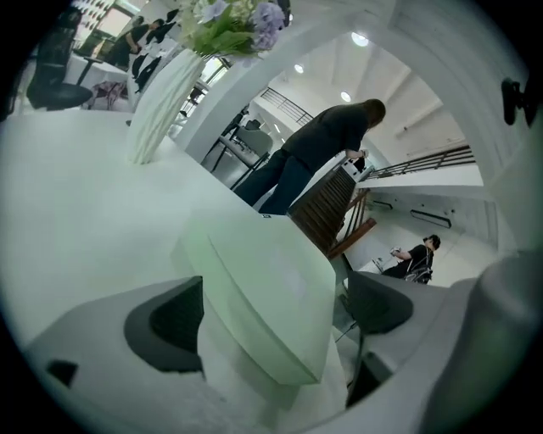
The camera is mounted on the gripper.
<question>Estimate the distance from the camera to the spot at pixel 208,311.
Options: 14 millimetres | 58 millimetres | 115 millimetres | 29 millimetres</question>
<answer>115 millimetres</answer>
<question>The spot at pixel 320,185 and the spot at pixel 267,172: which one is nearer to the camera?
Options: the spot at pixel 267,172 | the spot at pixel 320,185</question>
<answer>the spot at pixel 267,172</answer>
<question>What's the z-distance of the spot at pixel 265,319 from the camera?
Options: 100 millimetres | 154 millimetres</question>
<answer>154 millimetres</answer>
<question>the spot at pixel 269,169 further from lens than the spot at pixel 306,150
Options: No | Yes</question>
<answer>Yes</answer>
